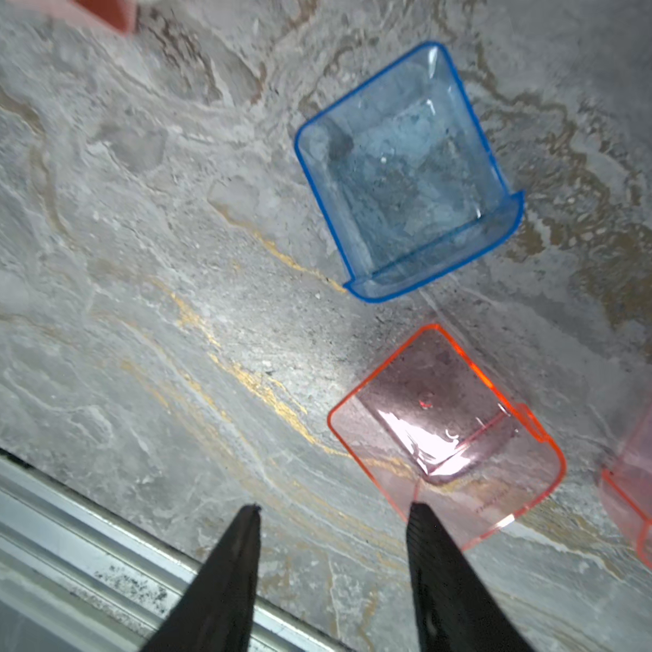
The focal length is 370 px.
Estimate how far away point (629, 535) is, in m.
0.139
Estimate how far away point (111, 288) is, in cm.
16.7
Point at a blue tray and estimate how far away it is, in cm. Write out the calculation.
Pixel: (420, 207)
Endpoints: (354, 90), (450, 271)
Span in the image = sqrt((450 - 354)**2 + (271 - 90)**2) = 205 px
Actual span ~ 7.0 cm
Depth = focal length * actual span / span in the image = 370 * 7.0 / 205 = 12.6 cm
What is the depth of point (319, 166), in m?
0.138
